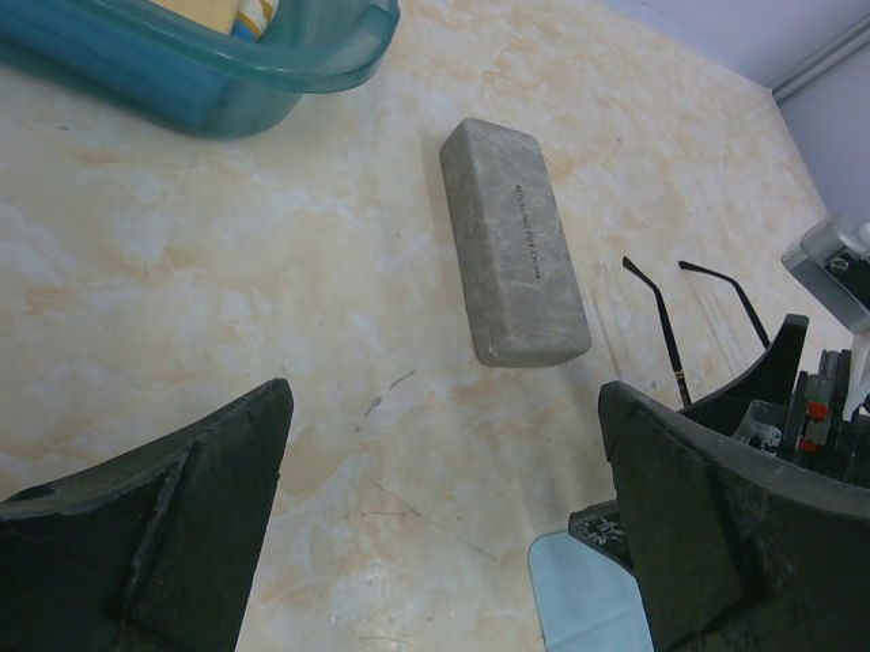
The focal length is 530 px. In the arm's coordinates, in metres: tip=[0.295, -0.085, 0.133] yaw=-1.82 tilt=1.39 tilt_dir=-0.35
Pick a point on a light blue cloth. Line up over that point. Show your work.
Light blue cloth: at (590, 610)
Spot straight below the gripper: (320, 477)
Offset right in the picture: about 0.162 m
Offset up in the picture: about -0.055 m
Picture right, in the arm's axes = (cos(yaw), sin(yaw)) = (cos(-1.82), sin(-1.82)) = (-0.247, -0.969)
Picture up, in the arm's axes = (-sin(yaw), cos(yaw)) = (0.969, -0.247)
Move = offset right * picture right + offset up * picture up = 0.162 * (-0.247, -0.969) + (-0.055) * (0.969, -0.247) = (-0.093, -0.143) m
Target = tip + move = (0.295, -0.085) + (-0.093, -0.143) = (0.202, -0.228) m
Distance to move = sqrt((-0.093)^2 + (-0.143)^2) = 0.171 m
Lined up already (within 0.02 m)? 0.171 >= 0.02, so no
